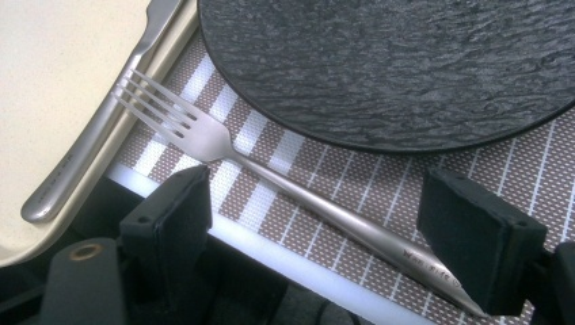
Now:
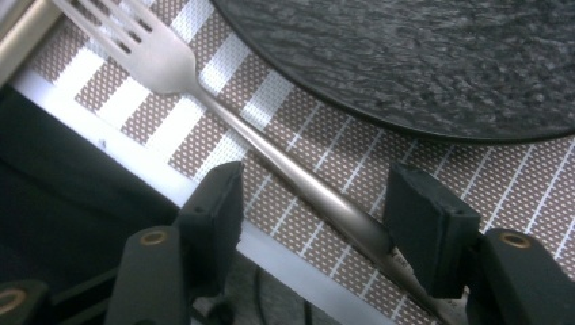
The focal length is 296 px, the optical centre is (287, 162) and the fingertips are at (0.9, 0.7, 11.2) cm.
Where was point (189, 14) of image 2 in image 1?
[221, 102]
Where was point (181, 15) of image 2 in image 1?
[215, 104]
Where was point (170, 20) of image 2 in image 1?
[208, 110]
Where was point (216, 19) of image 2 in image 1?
[240, 102]
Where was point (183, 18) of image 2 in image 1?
[217, 106]
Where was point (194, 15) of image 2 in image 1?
[224, 102]
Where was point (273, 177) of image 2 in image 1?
[300, 210]
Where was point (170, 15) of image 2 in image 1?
[208, 106]
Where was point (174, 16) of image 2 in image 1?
[210, 106]
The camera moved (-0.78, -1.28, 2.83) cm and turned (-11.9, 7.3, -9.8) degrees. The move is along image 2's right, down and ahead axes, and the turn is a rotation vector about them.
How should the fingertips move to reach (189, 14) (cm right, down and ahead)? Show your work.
In image 1: (221, 102)
Lens distortion: small
Corrected for the turn = (221, 102) rotated by (11.9, -7.3, 9.8) degrees = (192, 15)
Parallax in x = 192 - 189 = 3 px, too small to triangulate
Depth by eye: about 11.8 cm
Right of the camera = (x - centre x) * depth / focal length = (189 - 287) * 11.8 / 296 = -3.9 cm
Down from the camera = (y - centre y) * depth / focal length = (14 - 162) * 11.8 / 296 = -5.9 cm
From the fingertips = (right, down, depth) - fingertips = (-3.9, -5.9, 11.8) - (0.9, 0.7, 11.2) = (-4.8, -6.6, 0.6) cm
Between the fingers? no
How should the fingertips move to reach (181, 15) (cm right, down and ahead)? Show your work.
In image 1: (215, 104)
Lens distortion: small
Corrected for the turn = (215, 104) rotated by (11.9, -7.3, 9.8) degrees = (185, 16)
Parallax in x = 185 - 181 = 4 px, too small to triangulate
Depth by eye: about 11.8 cm
Right of the camera = (x - centre x) * depth / focal length = (181 - 287) * 11.8 / 296 = -4.2 cm
Down from the camera = (y - centre y) * depth / focal length = (15 - 162) * 11.8 / 296 = -5.9 cm
From the fingertips = (right, down, depth) - fingertips = (-4.2, -5.9, 11.8) - (0.9, 0.7, 11.2) = (-5.1, -6.6, 0.6) cm
Between the fingers? no
